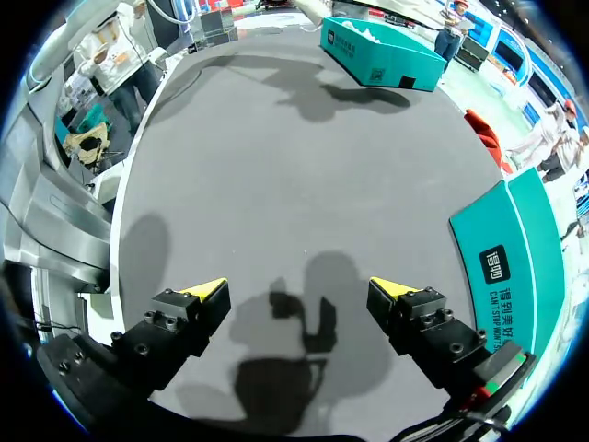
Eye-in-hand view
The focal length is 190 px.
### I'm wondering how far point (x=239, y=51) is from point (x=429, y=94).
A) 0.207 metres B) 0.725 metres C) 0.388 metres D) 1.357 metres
B

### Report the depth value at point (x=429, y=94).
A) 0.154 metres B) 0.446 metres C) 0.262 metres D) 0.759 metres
B

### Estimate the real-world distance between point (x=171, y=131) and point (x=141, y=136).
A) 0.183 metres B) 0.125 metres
B

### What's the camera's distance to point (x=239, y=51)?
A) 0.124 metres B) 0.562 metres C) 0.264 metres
B

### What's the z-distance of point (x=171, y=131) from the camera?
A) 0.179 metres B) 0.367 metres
B

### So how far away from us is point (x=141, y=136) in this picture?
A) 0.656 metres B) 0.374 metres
B

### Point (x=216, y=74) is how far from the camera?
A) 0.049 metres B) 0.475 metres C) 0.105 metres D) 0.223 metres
B

